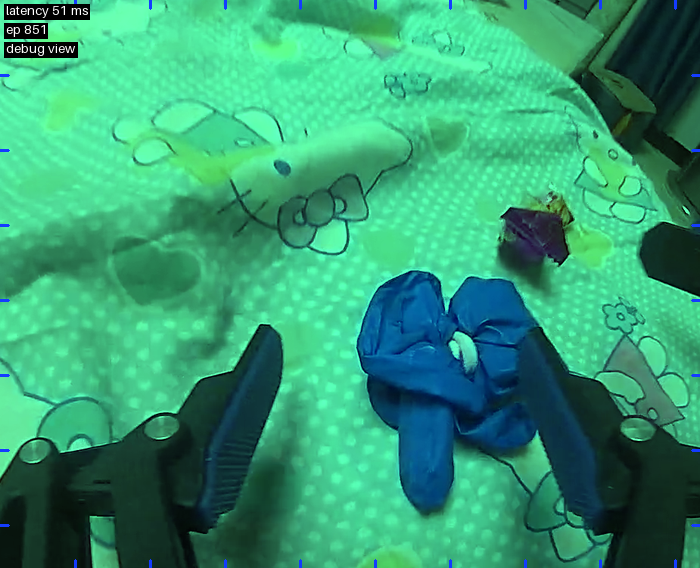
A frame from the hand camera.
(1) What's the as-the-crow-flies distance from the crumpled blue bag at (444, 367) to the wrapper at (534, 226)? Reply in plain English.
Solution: distance from the crumpled blue bag at (444, 367) to the wrapper at (534, 226) is roughly 88 mm
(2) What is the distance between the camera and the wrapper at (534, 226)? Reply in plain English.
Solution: From where the picture was taken, the wrapper at (534, 226) is about 185 mm away.
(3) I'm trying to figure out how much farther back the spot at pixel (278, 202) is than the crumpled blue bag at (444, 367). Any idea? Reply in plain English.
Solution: The extra depth of the spot at pixel (278, 202) over the crumpled blue bag at (444, 367) is 34 mm.
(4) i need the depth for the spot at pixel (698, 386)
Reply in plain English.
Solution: In this image, the depth of the spot at pixel (698, 386) is roughly 184 mm.
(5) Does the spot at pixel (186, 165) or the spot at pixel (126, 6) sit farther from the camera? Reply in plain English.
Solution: Measured from the camera, the farther of the spot at pixel (186, 165) and the spot at pixel (126, 6) is the spot at pixel (126, 6).
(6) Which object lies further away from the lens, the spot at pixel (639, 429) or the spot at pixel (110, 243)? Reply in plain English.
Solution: Looking at the spot at pixel (639, 429) and the spot at pixel (110, 243), the one further back is the spot at pixel (110, 243).
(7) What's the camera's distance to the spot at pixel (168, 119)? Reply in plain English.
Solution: The spot at pixel (168, 119) sits 187 mm from the camera.
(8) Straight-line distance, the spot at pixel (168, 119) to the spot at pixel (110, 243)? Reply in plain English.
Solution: The distance of the spot at pixel (168, 119) from the spot at pixel (110, 243) is about 83 mm.
